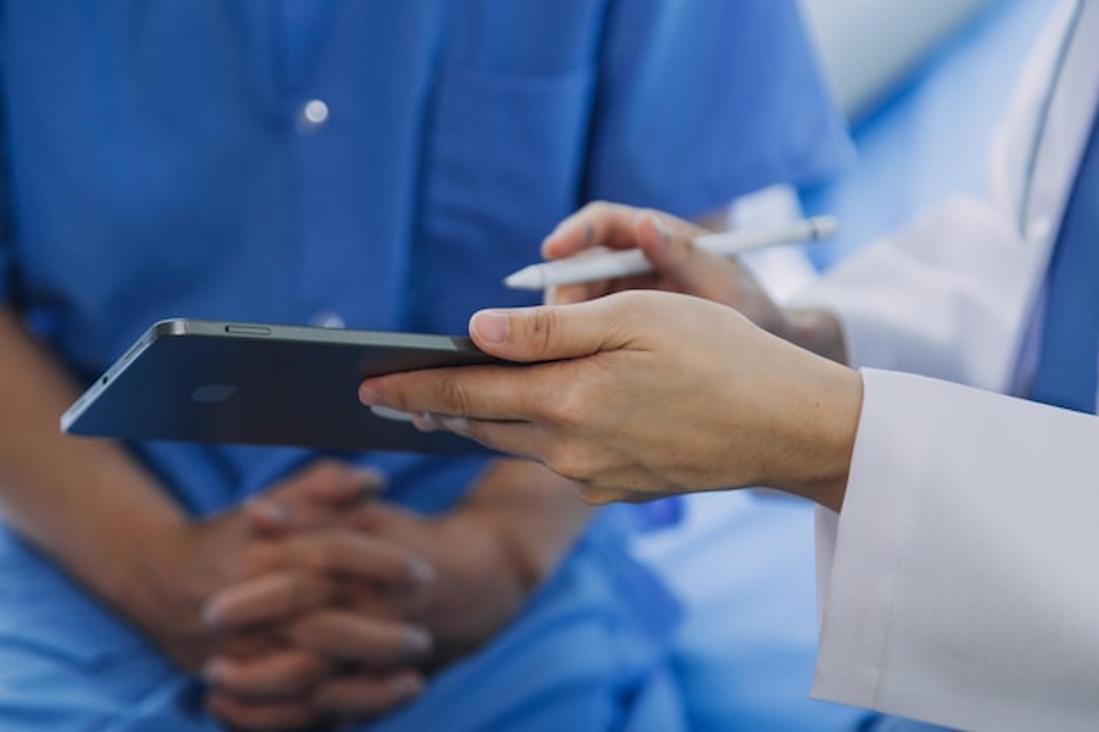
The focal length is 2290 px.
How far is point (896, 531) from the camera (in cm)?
85.1
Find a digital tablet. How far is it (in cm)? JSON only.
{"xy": [265, 387], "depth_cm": 86.7}
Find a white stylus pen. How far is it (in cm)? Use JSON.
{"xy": [638, 262], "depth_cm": 98.0}
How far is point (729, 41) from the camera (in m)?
1.166
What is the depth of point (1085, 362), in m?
0.981
